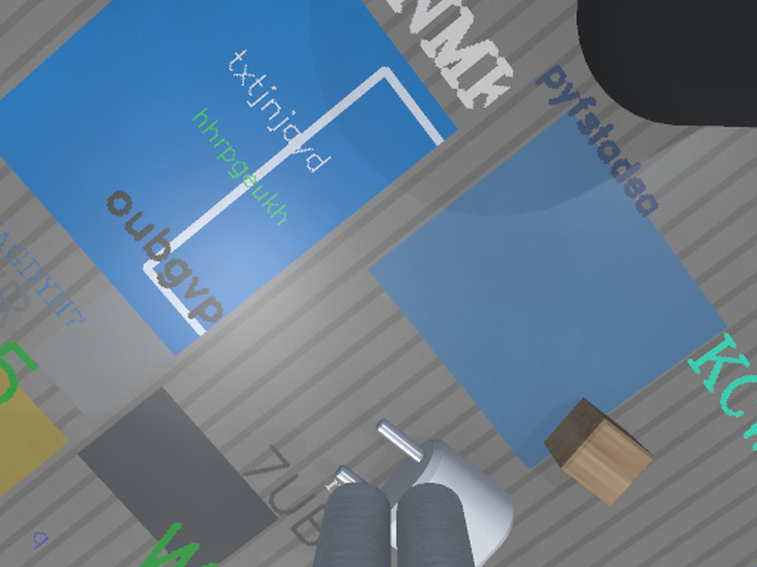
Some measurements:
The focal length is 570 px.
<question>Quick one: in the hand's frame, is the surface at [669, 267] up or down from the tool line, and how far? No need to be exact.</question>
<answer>4cm up</answer>
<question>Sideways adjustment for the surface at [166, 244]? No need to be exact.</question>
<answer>7cm left</answer>
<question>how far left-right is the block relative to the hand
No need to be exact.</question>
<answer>6cm right</answer>
